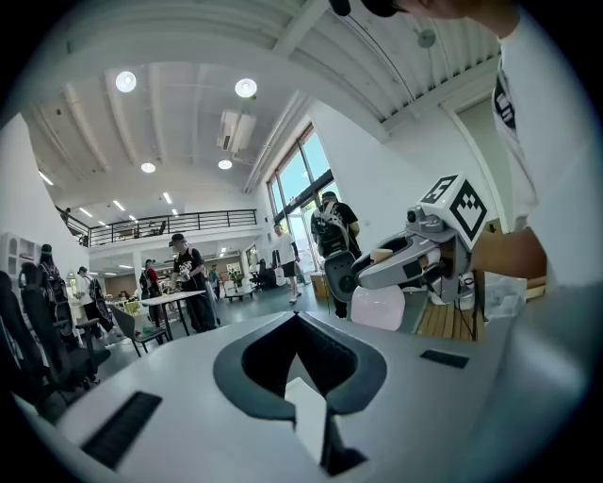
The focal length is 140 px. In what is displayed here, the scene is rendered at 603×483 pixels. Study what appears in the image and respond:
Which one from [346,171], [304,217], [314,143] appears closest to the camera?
[346,171]

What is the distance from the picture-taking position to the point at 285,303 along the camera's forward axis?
2.932 metres

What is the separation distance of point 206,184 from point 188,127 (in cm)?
245.7

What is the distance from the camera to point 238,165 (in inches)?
212.93

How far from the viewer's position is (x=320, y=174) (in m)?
3.481

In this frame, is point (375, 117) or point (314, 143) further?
point (314, 143)

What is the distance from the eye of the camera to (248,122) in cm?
335.1

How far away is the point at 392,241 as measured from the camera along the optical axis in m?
0.205

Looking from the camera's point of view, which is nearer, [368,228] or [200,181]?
[368,228]

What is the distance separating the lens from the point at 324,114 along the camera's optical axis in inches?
102.12

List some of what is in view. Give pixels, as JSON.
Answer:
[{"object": "pale bottle", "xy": [380, 306]}]

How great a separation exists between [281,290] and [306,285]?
0.891 metres

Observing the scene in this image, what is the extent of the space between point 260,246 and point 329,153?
14.267 feet

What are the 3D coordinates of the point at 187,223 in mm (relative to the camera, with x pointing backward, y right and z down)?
(-4869, -4557, -734)

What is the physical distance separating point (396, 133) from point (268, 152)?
4.075m

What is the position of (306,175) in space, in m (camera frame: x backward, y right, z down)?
(-3.911, 0.213, -1.899)

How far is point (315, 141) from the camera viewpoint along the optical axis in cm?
344.2

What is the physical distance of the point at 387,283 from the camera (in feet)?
0.464
